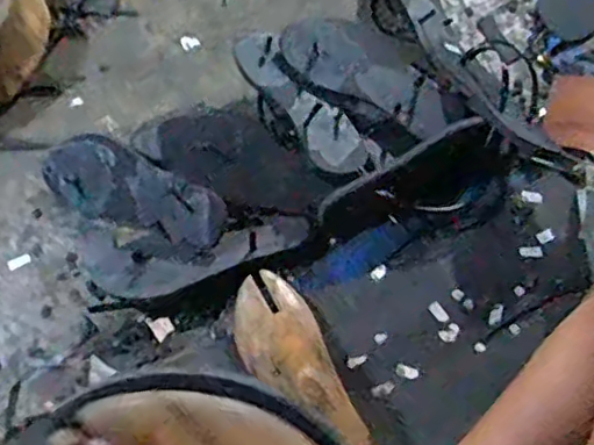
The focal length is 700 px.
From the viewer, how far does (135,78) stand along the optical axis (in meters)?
0.948

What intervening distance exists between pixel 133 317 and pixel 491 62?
527 mm

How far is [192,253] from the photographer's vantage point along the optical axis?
31.58 inches

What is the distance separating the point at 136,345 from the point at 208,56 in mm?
400

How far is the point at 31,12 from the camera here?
3.159ft

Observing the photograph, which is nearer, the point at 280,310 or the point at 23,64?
the point at 280,310

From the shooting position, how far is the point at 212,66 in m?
0.945

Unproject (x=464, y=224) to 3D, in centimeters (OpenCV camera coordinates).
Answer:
(18.9, 0.3, 77.7)

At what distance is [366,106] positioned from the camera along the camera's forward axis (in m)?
0.831

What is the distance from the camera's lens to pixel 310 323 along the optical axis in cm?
71.9

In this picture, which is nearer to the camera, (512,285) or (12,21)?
(512,285)

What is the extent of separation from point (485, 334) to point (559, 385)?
0.160 metres

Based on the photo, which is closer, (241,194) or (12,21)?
(241,194)

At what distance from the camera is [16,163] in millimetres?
899

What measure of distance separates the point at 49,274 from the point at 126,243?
0.301 feet

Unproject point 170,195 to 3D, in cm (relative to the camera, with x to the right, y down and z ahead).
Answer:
(-14.2, -3.0, 81.3)

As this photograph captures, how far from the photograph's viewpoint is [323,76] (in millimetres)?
845

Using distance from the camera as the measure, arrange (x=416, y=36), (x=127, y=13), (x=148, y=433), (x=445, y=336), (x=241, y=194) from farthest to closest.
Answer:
(x=127, y=13) > (x=416, y=36) > (x=241, y=194) > (x=445, y=336) > (x=148, y=433)

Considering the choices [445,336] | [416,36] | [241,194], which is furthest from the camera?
[416,36]

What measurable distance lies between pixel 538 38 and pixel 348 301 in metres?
0.450

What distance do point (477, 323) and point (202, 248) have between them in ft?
1.034

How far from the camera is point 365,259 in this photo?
30.46 inches

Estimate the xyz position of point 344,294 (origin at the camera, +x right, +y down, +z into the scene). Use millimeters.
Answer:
(53, 79, 766)
